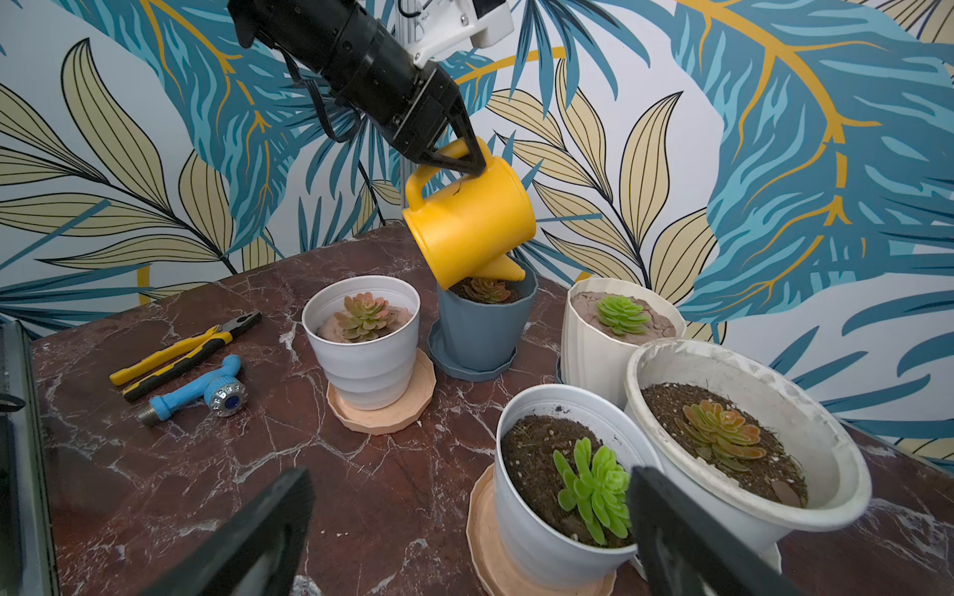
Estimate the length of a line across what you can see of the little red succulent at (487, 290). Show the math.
Real size ≈ 6.0 cm
Edge pixels: (464, 289), (510, 292)
Apparent size = √((510 - 464)² + (292 - 289)²) = 46 px
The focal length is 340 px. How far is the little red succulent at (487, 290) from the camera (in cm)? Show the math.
Depth = focal length · real size / apparent size = 340 · 6.0 / 46 = 44.3 cm
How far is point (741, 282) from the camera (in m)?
0.523
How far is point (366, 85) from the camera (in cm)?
27.9
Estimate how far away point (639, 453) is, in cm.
26.1
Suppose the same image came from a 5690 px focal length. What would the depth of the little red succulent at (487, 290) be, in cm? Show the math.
Depth = focal length · real size / apparent size = 5690 · 6.0 / 46 = 742.2 cm
